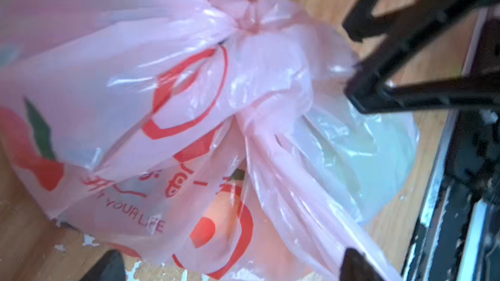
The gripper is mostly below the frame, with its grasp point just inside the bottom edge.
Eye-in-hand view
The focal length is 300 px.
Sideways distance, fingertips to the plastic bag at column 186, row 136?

left by 2.0 cm

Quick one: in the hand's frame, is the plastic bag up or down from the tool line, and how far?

up by 0.7 cm

